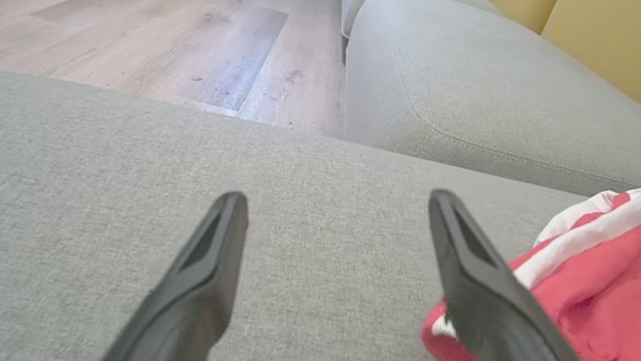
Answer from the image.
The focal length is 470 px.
The grey sofa seat located at (485, 82) is at a depth of sixty-nine centimetres.
Point (538, 176) is at a depth of fifty-seven centimetres.
Point (227, 14) is at a depth of one hundred ninety-seven centimetres.
Point (4, 21) is at a depth of one hundred thirty-four centimetres.
Point (518, 76) is at a depth of seventy-five centimetres.
Point (164, 187) is at a depth of twenty-six centimetres.
Looking at point (582, 113) and point (329, 98), what sits nearer the lens is point (582, 113).
